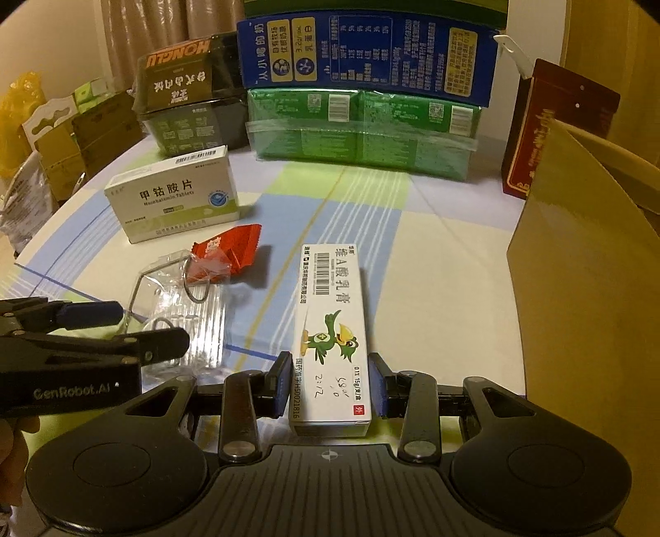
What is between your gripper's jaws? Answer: A small white box with Chinese writing and a green cartoon bird printed on it is between my gripper's jaws.
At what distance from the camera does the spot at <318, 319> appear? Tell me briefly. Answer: Close to 5.9 in.
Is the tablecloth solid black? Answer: No, the tablecloth has a light pattern with white, blue and green areas.
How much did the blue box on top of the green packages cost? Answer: I can't tell what the blue box cost from this photo.
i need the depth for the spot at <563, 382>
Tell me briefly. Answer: Depth: 4.5 in.
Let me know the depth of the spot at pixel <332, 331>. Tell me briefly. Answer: The depth is 5.7 in.
